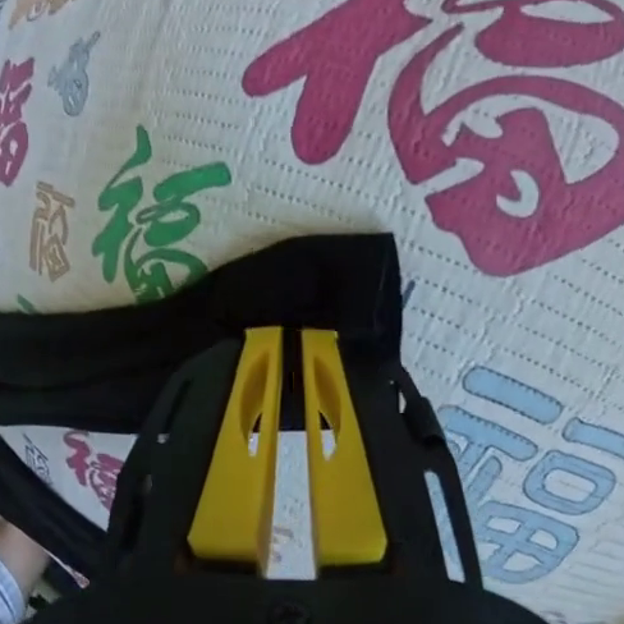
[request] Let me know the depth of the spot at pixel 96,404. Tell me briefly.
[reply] Around 0.259 m.
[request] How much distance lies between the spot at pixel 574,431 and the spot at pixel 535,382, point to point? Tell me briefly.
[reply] Just about 0.042 m.
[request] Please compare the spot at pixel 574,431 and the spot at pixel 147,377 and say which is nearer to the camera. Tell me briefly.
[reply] The spot at pixel 574,431.
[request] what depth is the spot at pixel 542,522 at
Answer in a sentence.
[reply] I'd estimate 0.186 m.
